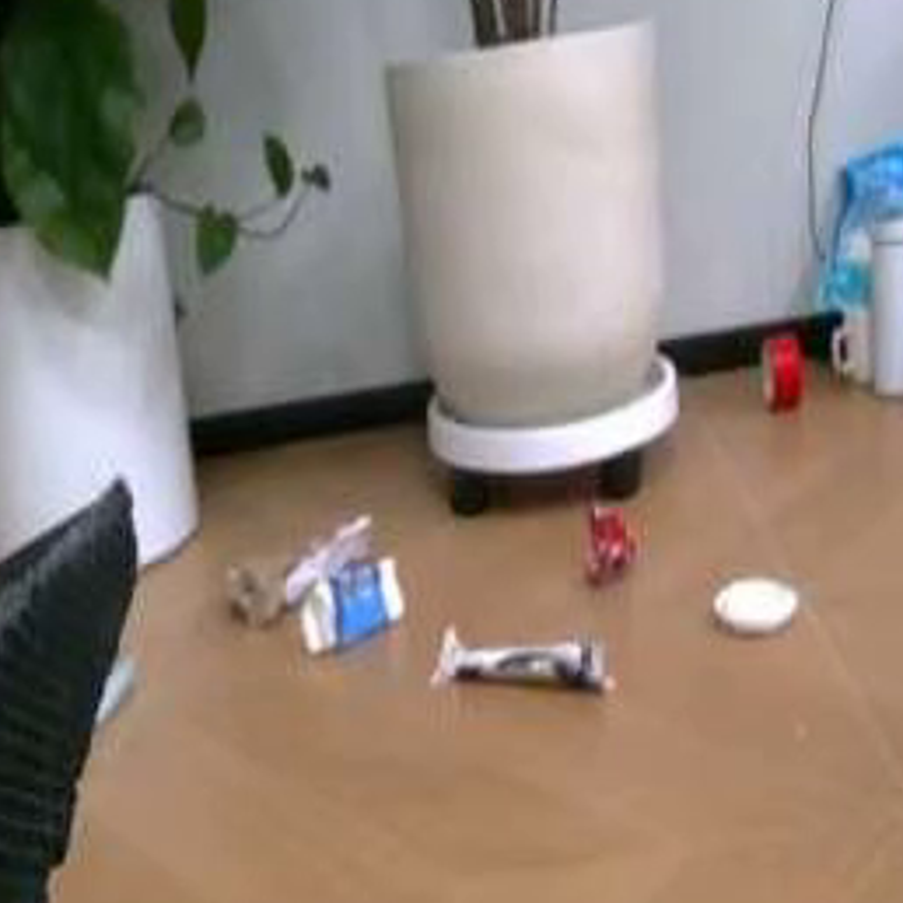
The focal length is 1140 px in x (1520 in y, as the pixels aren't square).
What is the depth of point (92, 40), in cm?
145.8
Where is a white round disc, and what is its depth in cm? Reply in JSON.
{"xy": [757, 603], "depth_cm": 128.6}
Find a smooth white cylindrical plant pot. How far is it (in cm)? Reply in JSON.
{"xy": [523, 141], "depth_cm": 151.3}
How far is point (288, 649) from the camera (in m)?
1.41
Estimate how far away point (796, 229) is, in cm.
207.6
